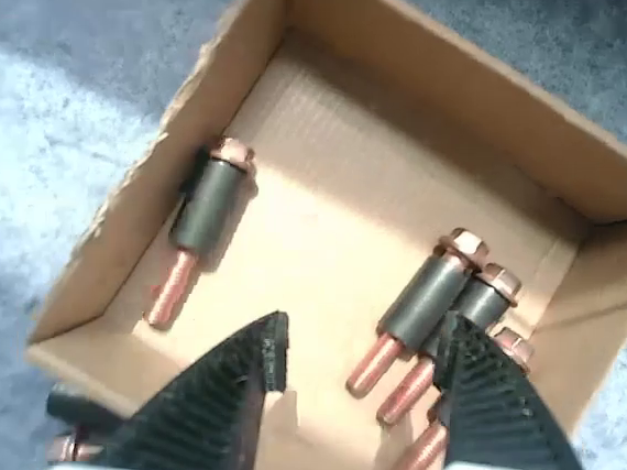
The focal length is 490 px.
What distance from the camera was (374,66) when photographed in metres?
0.19

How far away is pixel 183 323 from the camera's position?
0.19 meters

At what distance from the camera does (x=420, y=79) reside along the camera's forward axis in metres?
0.18

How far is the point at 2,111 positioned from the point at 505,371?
0.20 meters

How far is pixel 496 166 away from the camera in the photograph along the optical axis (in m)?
0.20

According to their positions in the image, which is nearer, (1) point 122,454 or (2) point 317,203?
(1) point 122,454

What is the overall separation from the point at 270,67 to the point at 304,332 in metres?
0.11

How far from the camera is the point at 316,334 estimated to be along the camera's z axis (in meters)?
0.20

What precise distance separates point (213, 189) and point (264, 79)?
52 mm

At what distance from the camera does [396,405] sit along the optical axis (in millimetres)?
187

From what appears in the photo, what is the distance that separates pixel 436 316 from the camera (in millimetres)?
185

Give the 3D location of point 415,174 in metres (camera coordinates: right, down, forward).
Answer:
(0.042, -0.025, 0.201)

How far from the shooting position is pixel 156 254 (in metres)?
0.19

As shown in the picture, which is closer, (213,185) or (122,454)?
(122,454)

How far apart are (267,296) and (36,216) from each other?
0.09 m

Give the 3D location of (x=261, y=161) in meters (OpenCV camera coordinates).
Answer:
(-0.021, -0.029, 0.198)

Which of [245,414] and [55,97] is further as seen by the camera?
[55,97]

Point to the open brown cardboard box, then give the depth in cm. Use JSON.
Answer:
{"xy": [461, 90], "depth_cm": 17.4}
